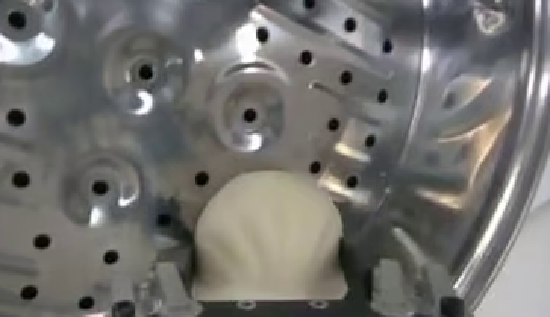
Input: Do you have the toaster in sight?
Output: No
